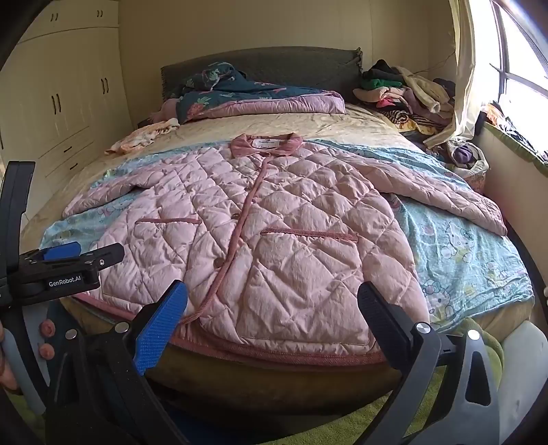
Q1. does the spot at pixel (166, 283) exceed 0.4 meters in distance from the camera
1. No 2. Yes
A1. 1

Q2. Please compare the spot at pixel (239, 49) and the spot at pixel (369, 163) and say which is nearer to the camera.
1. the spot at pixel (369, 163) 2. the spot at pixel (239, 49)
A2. 1

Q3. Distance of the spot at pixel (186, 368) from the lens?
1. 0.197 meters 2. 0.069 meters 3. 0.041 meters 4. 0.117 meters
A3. 1

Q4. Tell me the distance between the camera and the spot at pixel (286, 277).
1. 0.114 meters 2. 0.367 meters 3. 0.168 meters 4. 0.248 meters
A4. 4

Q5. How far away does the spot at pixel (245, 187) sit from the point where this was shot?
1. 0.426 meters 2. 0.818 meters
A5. 1

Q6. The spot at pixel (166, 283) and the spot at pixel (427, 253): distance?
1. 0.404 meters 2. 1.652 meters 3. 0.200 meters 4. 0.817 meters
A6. 1

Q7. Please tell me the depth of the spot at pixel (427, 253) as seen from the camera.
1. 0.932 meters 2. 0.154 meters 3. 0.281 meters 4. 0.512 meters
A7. 3

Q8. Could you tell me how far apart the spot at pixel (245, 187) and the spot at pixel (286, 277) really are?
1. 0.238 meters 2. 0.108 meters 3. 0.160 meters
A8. 1

